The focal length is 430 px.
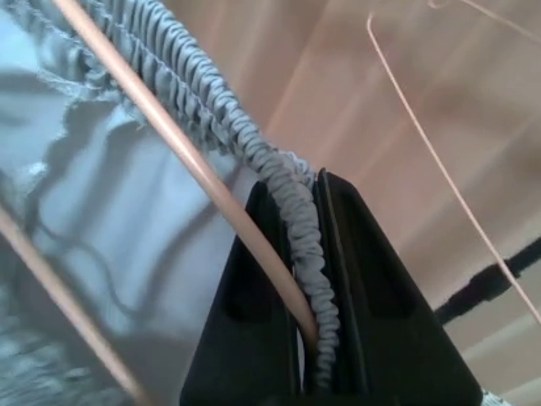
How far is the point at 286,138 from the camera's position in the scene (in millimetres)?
787

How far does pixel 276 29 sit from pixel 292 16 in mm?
30

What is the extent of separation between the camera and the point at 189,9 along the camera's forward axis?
0.627 m

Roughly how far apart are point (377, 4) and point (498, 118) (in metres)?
0.270

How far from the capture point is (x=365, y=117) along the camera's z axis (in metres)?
0.719

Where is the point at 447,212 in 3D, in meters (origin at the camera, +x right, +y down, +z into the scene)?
(0.346, 0.018, 0.843)

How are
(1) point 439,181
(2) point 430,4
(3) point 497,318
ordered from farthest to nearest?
1. (3) point 497,318
2. (1) point 439,181
3. (2) point 430,4

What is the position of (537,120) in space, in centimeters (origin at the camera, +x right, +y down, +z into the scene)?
(41.2, -12.8, 65.8)

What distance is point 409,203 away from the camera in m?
0.848

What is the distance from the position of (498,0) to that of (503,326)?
2.657 ft

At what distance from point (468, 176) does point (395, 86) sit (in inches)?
9.23

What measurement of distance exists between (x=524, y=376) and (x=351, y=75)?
3.182ft

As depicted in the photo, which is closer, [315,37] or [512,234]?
[315,37]

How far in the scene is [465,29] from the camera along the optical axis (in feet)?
1.913

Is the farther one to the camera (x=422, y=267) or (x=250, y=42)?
(x=422, y=267)

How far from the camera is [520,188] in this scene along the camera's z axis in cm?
76.3

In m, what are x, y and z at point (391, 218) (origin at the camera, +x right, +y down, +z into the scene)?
(0.250, 0.033, 0.890)

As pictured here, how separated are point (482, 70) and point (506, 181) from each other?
0.235m

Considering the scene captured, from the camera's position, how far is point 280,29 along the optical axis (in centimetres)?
62.0

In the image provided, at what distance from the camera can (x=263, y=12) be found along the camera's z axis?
60.4 cm

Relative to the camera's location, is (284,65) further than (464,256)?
No

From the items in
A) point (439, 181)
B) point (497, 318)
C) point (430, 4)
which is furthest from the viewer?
point (497, 318)

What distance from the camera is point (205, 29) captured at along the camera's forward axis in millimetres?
647
